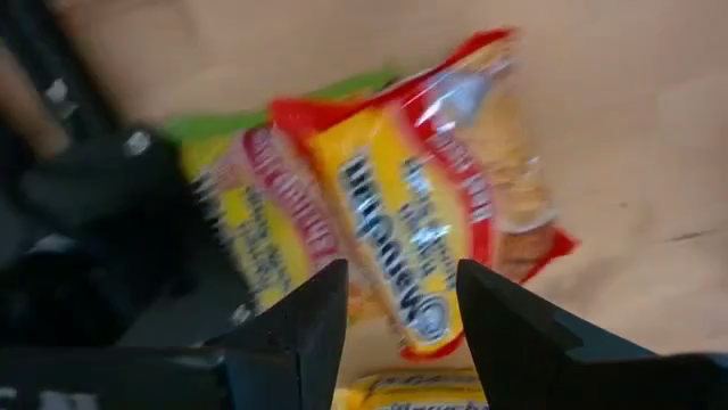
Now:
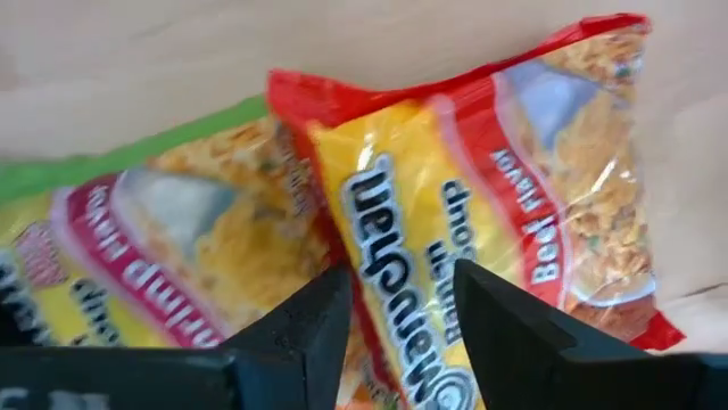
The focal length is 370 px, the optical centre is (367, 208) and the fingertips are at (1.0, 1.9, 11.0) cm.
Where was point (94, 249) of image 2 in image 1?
[258, 167]
